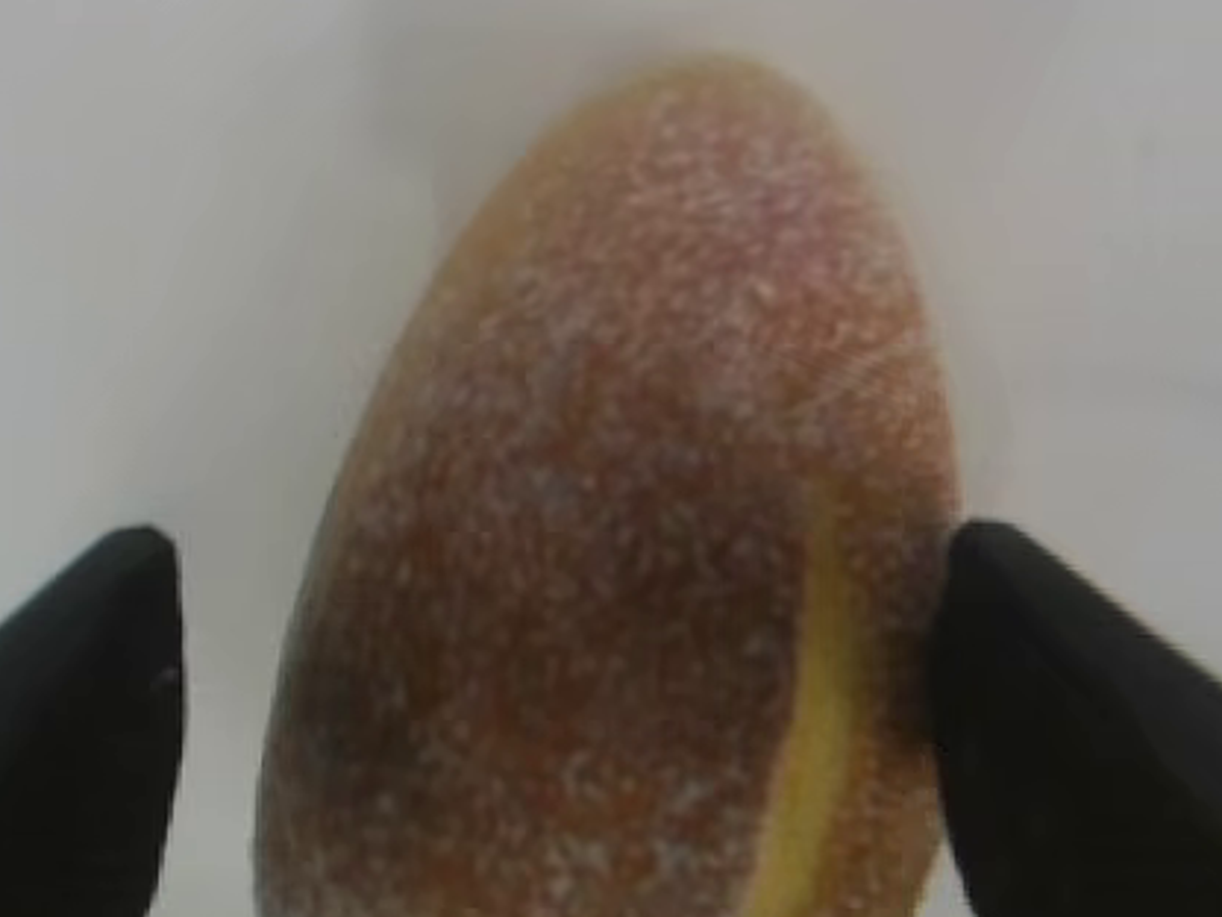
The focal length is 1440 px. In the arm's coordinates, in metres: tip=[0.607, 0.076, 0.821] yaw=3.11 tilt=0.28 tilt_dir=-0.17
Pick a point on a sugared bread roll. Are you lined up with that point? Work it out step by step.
Sugared bread roll: pixel (618, 562)
Where the gripper would land: (555, 629)
Offset right in the image ≈ 0.007 m
Offset up in the image ≈ 0.011 m
Image right, in the arm's axes = (cos(yaw), sin(yaw)) = (cos(3.11), sin(3.11)) = (-1.000, 0.032)
Image up, in the arm's axes = (-sin(yaw), cos(yaw)) = (-0.032, -1.000)
Move = offset right * image right + offset up * image up = 0.007 * (-1.000, 0.032) + 0.011 * (-0.032, -1.000) = (-0.007, -0.011) m
New position = tip + move = (0.607, 0.076) + (-0.007, -0.011) = (0.600, 0.065) m
Length of the move = sqrt((-0.007)^2 + (-0.011)^2) = 0.013 m
Lined up (within 0.02 m)? 0.013 < 0.02, so yes
